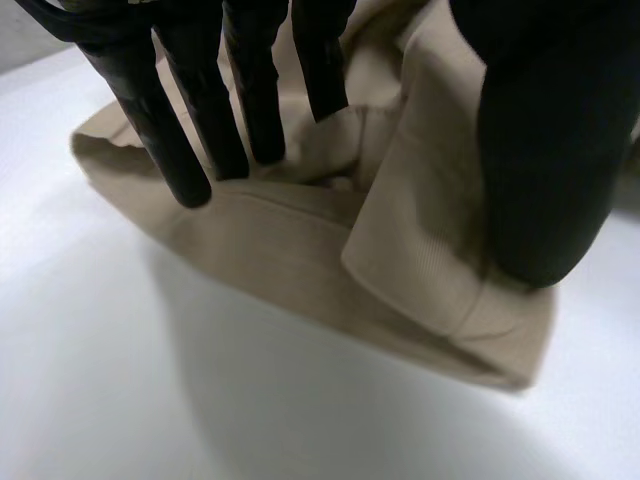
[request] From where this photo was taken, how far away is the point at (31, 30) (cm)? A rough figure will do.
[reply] Roughly 54 cm.
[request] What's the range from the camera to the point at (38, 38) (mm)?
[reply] Roughly 549 mm.
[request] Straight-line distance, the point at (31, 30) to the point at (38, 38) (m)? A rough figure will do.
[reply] Roughly 0.01 m.
